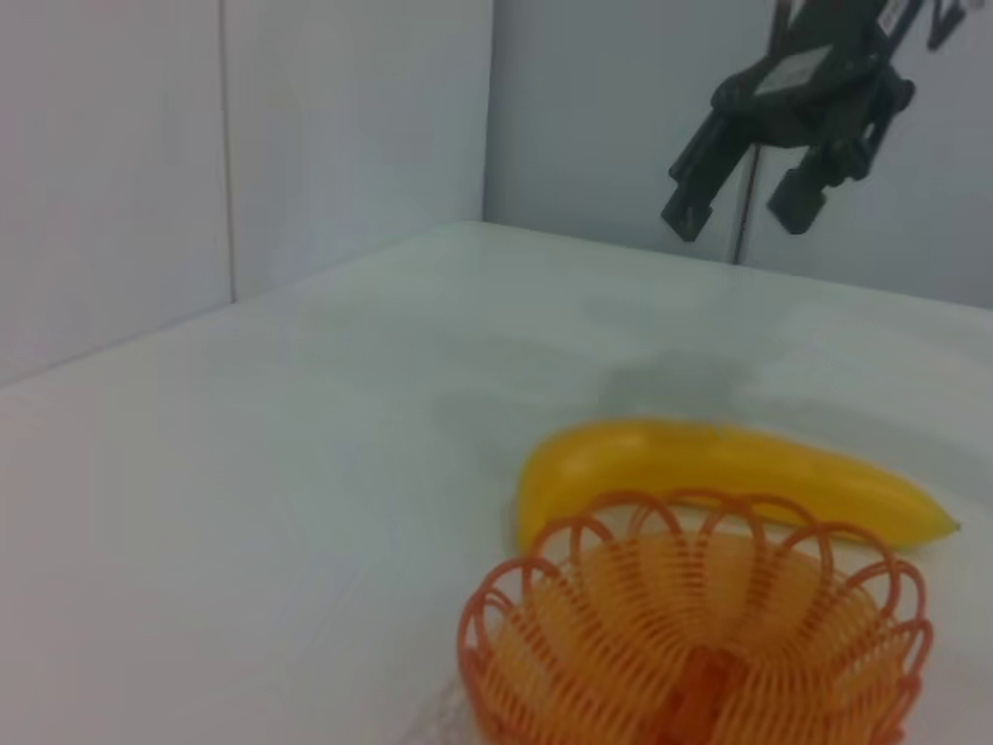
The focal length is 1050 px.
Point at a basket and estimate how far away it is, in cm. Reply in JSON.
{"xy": [700, 676], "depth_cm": 35.0}
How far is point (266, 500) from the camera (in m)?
0.47
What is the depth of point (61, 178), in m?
0.58
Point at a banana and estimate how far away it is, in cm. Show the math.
Pixel: (638, 456)
Edges: (519, 486), (910, 483)
Apparent size = sqrt((910 - 519)^2 + (486 - 483)^2) = 391 px
Physical size ≈ 17.4 cm
Distance from the camera = focal length * physical size / apparent size = 1050 * 17.4 / 391 = 46.7 cm
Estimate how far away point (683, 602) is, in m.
0.38
